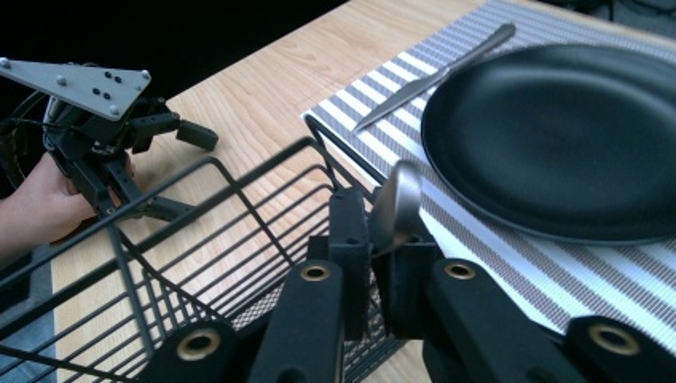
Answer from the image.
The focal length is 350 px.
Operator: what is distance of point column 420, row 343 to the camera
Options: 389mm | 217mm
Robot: 217mm
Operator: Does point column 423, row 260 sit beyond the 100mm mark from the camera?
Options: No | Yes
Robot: No
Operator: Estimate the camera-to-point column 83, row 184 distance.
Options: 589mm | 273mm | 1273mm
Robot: 273mm
